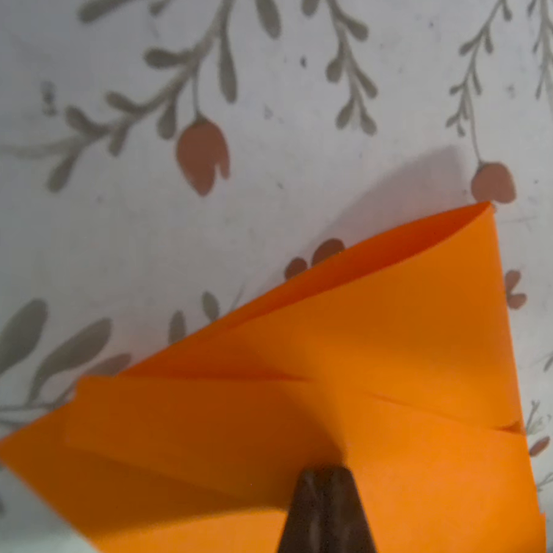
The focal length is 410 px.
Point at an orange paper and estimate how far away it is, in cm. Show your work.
Position in the image: (357, 372)
Edge pixels: (36, 491), (520, 411)
Size in pixels = √((520 - 36)² + (491 - 411)²) = 491 px
True size ≈ 10.7 cm
Depth = focal length · true size / size in pixels = 410 · 10.7 / 491 = 8.9 cm
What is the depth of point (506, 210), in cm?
8.7
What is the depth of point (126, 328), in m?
0.070
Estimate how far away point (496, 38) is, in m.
0.073
